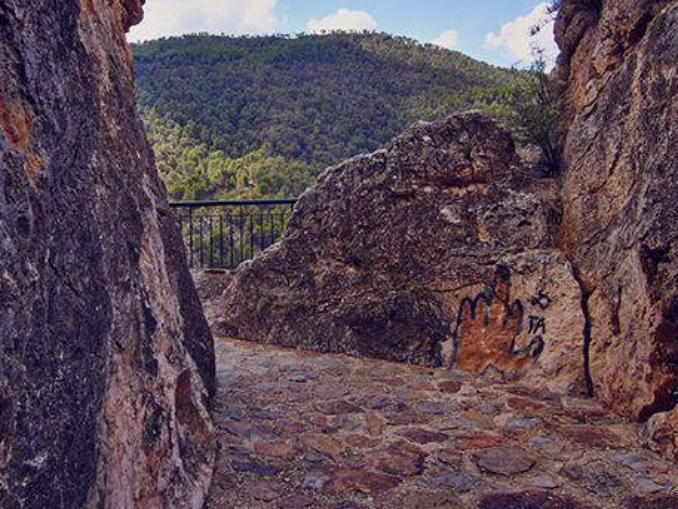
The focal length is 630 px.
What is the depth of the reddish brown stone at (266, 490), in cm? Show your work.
Opposite edges: (243, 486), (282, 493)
Actual size ≈ 18.2 cm
Size in pixels = sqrt((282 - 243)^2 + (493 - 486)^2) = 40 px
Distance from the camera = focal length * actual size / size in pixels = 630 * 18.2 / 40 = 286.6 cm
